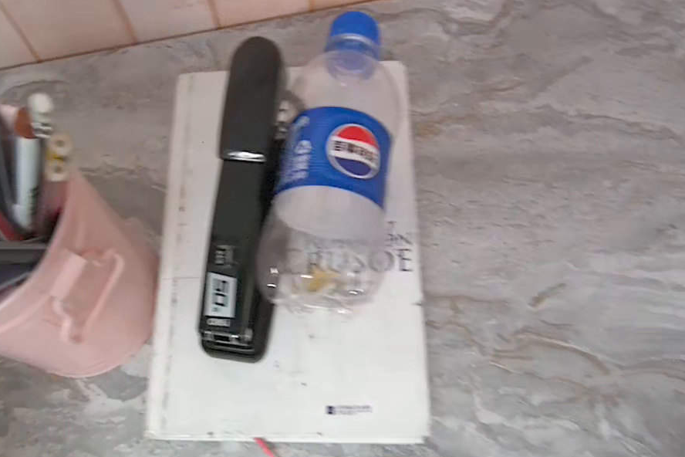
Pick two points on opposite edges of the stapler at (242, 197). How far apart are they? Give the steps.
Real size ≈ 2.9 cm
Opposite edges: (215, 194), (271, 201)
Apparent size = sqrt((271 - 215)^2 + (201 - 194)^2) = 56 px
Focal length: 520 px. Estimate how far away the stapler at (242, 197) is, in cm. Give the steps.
Distance = focal length * real size / apparent size = 520 * 2.9 / 56 = 26.9 cm
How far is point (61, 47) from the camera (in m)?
0.393
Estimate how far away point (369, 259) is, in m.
0.252
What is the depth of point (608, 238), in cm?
30.8
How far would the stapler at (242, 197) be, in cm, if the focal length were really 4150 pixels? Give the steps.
Distance = focal length * real size / apparent size = 4150 * 2.9 / 56 = 214.9 cm
